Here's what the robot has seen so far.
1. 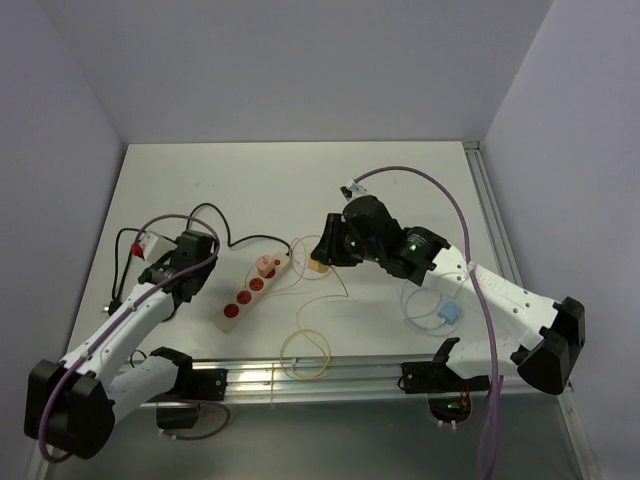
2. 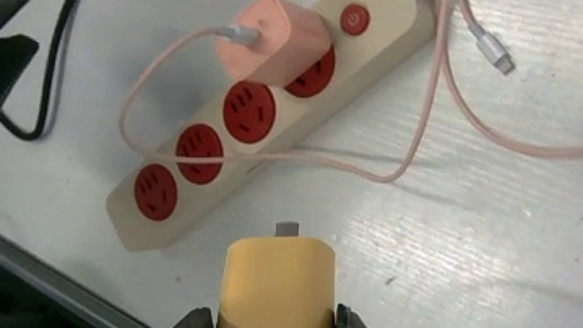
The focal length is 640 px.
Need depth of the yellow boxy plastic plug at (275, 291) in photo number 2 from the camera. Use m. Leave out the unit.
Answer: 0.142
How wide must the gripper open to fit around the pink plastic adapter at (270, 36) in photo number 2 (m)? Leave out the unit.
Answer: 0.050
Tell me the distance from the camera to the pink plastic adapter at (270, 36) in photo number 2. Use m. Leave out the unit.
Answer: 0.301
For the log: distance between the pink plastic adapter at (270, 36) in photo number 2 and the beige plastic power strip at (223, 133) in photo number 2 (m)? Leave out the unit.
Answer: 0.090
